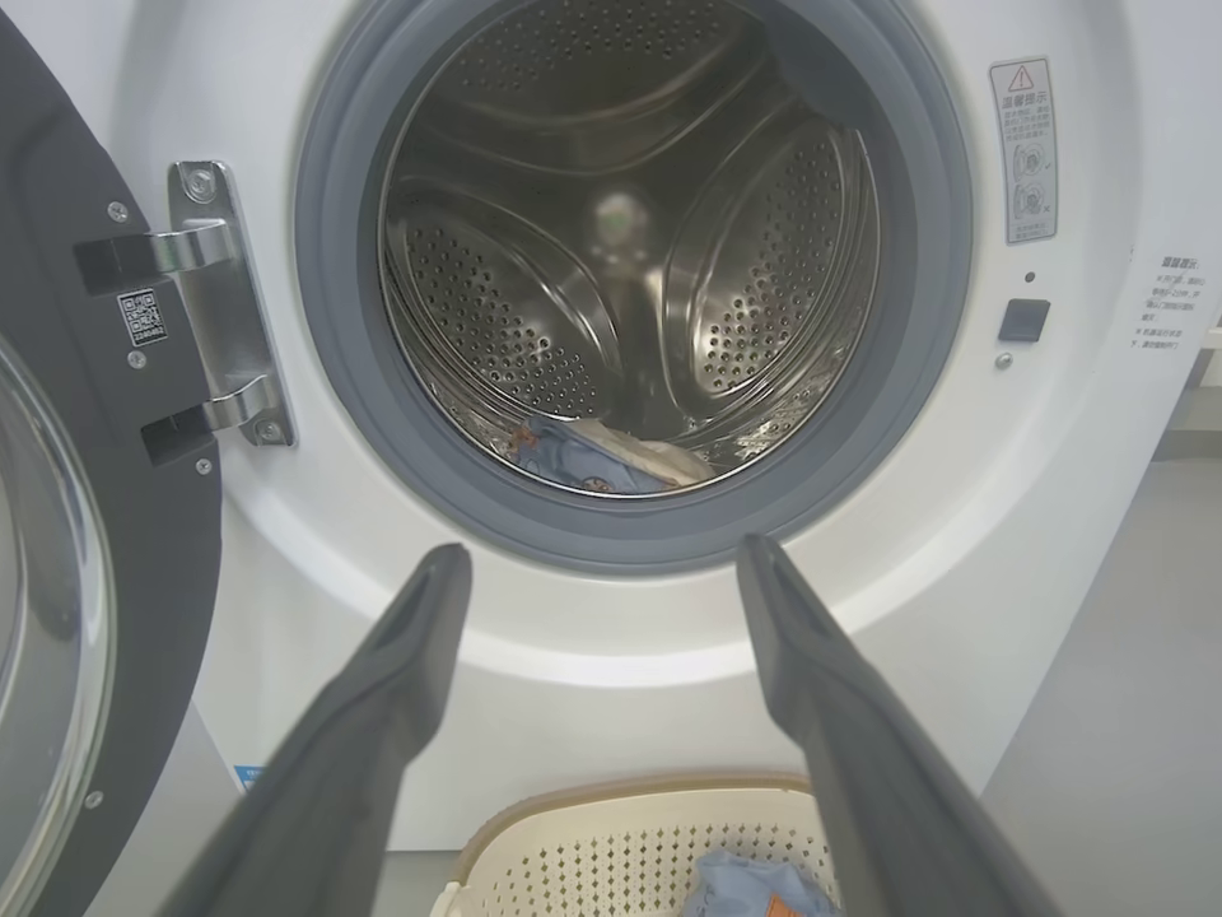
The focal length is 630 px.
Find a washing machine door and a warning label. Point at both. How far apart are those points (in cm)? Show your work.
Washing machine door: pixel (60, 191), depth ≈ 21.2 cm
Warning label: pixel (1022, 150), depth ≈ 28.3 cm
Gap in the image plane ≈ 39.0 cm
Depth gap = 28.3 - 21.2 = 7.1 cm
Straight-line distance = sqrt(gap in the image plane^2 + depth gap^2) = sqrt(39.0^2 + 7.1^2) = 39.6 cm
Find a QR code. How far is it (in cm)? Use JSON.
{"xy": [141, 316], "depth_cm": 24.8}
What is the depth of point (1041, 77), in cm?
26.8
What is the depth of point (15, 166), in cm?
19.6
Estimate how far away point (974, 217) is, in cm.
30.0
